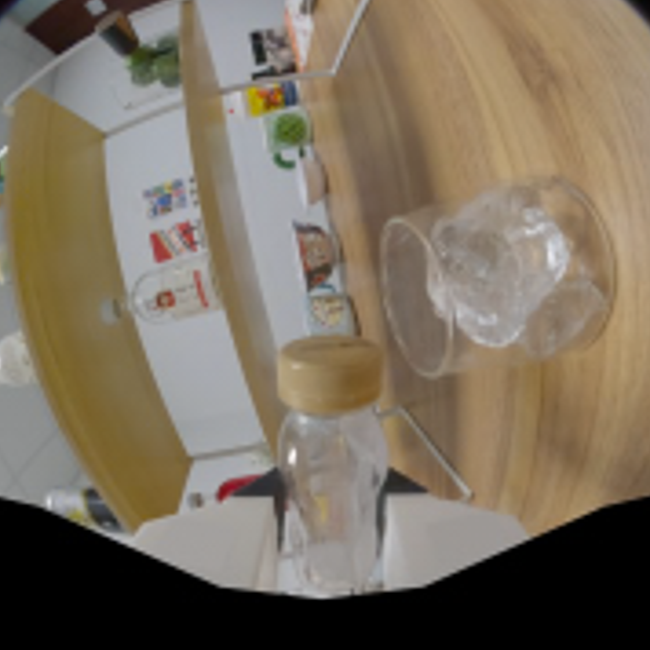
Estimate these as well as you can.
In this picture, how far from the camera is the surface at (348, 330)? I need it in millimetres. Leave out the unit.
610

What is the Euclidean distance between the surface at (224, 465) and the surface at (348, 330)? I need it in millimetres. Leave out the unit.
1370

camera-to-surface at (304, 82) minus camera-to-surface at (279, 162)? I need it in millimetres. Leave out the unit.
-111

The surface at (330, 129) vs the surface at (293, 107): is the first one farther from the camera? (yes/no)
no

